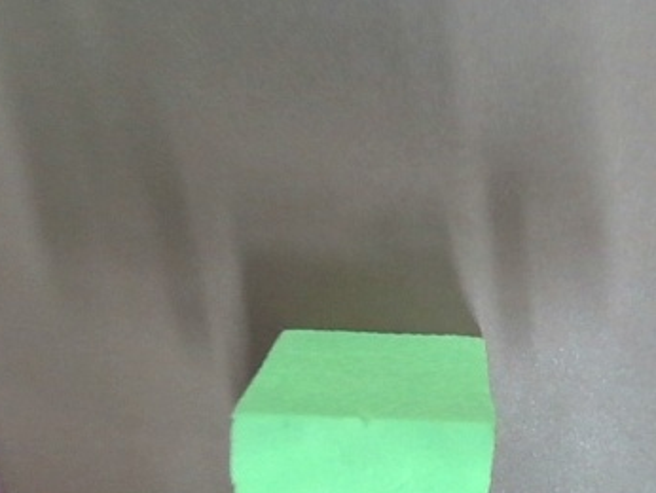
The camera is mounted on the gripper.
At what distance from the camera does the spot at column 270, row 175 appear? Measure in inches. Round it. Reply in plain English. The distance between the lens and the spot at column 270, row 175 is 8 in.
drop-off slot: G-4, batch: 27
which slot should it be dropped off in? slot G-4
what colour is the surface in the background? it's a dull brownish grey.
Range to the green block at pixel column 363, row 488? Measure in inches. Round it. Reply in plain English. Relative to the camera, the green block at pixel column 363, row 488 sits at a depth of 6 in.
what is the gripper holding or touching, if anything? no gripper fingers are visible, so you can't tell if it's holding the block at the bottom edge.
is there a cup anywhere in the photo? no, no cup in view
